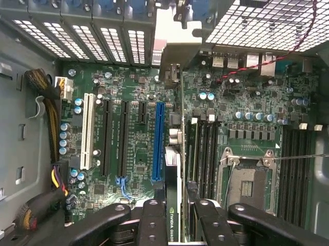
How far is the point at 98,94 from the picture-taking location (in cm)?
23.6

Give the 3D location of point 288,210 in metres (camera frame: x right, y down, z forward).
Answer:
(0.161, 0.110, 0.257)

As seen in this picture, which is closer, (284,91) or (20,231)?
(20,231)

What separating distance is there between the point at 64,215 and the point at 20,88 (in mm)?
140

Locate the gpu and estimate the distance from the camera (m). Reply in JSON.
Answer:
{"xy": [175, 159], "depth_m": 0.144}

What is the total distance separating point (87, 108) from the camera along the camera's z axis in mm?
225

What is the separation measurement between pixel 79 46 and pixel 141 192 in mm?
171

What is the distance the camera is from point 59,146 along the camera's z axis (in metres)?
0.23

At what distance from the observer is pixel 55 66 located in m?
0.23

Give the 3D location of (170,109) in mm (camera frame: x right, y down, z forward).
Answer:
(8, -19, 244)

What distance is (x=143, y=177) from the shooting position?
24.3 centimetres

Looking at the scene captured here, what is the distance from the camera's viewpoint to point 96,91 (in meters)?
0.24

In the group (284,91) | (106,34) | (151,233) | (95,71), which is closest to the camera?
(151,233)

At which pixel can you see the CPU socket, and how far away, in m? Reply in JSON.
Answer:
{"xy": [246, 177], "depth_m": 0.252}

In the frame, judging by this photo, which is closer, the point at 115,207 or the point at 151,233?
the point at 151,233

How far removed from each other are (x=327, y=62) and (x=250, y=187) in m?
0.17

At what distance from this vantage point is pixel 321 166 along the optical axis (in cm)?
25.7

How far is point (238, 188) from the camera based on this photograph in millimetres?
251

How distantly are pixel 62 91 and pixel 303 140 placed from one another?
0.29 m
